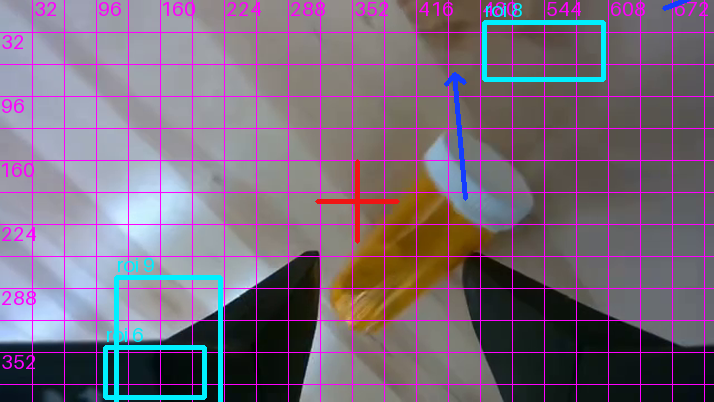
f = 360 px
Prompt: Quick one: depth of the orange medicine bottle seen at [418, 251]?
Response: About 10.5 centimeters.

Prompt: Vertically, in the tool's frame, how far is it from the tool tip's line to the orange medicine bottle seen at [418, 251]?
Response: Go 0.7 centimeters up.

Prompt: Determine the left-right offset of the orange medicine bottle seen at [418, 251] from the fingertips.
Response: It comes to 0.7 centimeters to the right.

